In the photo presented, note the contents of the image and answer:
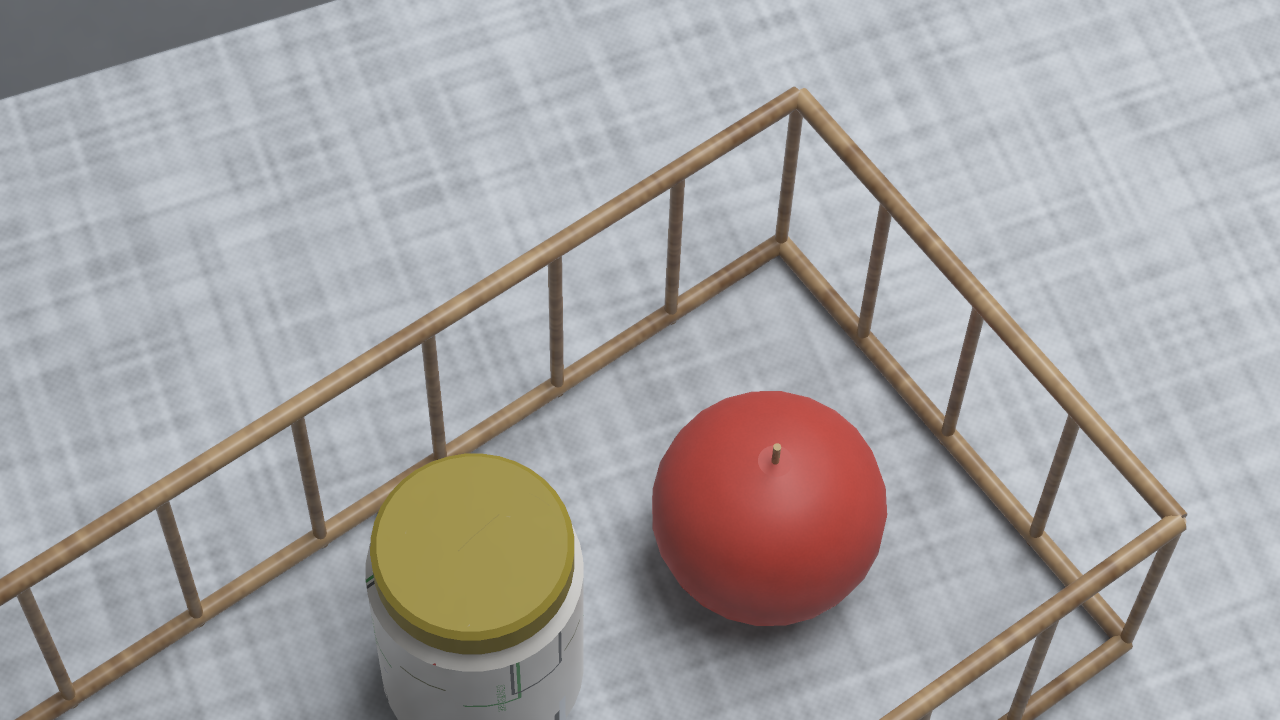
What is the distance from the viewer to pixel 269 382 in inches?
38.94

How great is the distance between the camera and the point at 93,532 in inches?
33.42

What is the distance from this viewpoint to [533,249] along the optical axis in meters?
0.897

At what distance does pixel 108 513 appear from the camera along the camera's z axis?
85.2 centimetres

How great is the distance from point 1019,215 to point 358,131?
241 mm

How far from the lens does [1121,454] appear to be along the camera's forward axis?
0.867 m

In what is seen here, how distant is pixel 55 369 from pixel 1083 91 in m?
0.385

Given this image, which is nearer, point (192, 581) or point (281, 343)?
point (192, 581)

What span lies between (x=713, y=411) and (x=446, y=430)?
4.30 inches

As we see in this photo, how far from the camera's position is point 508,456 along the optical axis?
97.7cm

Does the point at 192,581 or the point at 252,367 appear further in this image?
the point at 252,367

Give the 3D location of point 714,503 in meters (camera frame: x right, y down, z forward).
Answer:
(0.023, 0.045, 0.899)

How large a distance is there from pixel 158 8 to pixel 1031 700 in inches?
33.09

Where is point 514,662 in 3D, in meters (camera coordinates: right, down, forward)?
(-0.037, 0.090, 0.852)

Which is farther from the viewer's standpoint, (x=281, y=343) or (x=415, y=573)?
(x=281, y=343)

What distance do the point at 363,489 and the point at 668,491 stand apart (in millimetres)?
118

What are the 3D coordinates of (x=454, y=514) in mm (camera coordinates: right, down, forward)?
(-55, 46, 852)

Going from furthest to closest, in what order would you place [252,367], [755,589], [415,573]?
1. [252,367]
2. [755,589]
3. [415,573]

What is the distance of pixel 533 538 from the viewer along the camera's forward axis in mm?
849

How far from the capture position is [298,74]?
104.8 centimetres

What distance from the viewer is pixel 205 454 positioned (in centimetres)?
86.2

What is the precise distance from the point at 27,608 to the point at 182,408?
142 mm

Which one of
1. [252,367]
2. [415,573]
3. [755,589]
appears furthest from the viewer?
[252,367]
